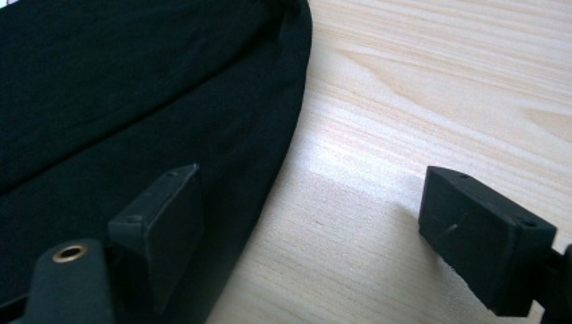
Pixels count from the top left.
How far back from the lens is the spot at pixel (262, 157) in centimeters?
10 centimetres

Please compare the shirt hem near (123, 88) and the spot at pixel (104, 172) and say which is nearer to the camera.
the spot at pixel (104, 172)

